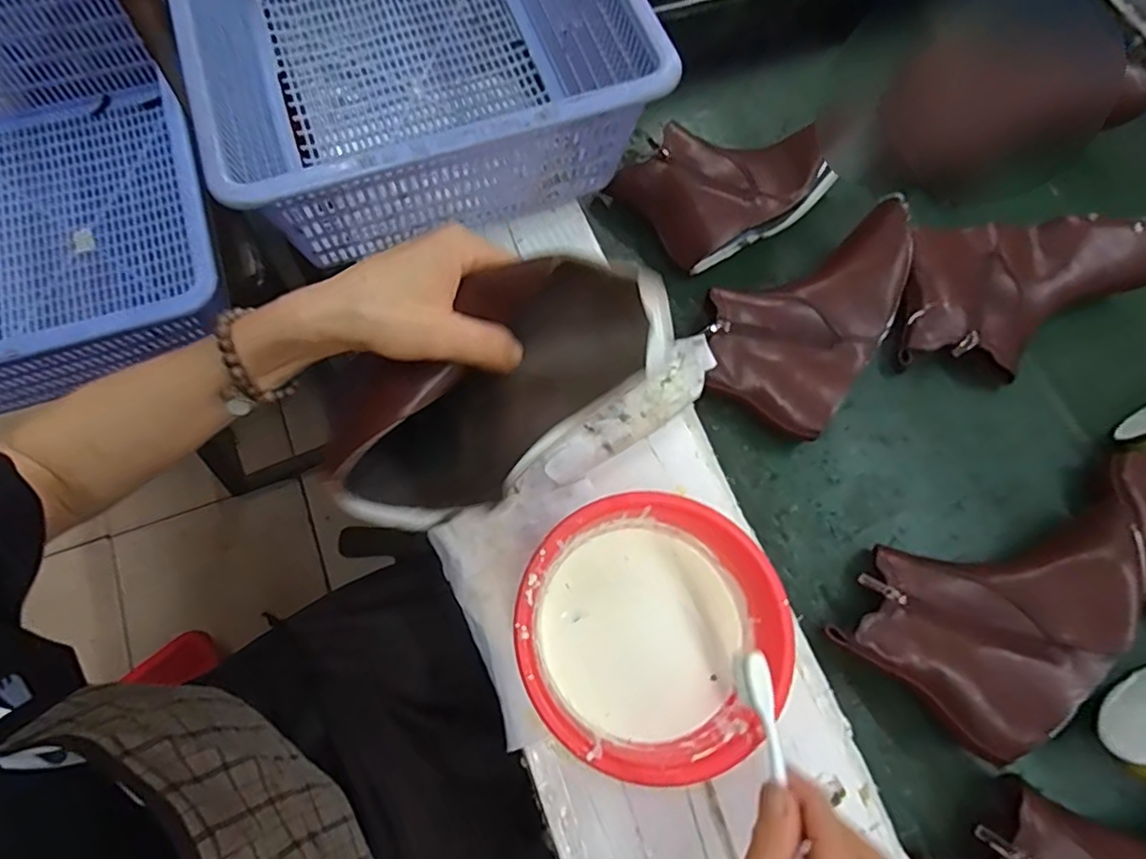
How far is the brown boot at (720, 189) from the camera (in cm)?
62.9
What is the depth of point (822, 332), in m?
0.55
